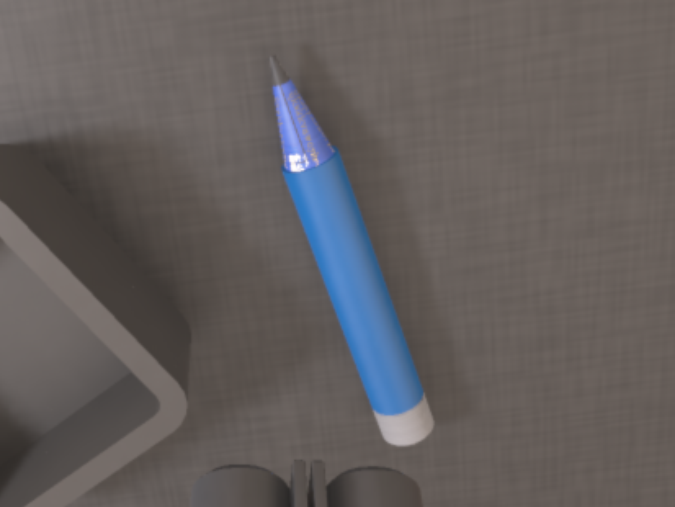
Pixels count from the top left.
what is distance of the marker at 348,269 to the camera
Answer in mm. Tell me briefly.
283 millimeters from the camera.
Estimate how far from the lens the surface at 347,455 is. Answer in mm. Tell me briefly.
I'd say 335 millimeters.
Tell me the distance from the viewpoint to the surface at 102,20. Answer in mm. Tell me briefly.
I'd say 259 millimeters.
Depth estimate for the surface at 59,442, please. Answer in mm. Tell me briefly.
Maybe 299 millimeters.
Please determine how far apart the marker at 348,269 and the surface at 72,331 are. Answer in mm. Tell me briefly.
roughly 96 millimeters
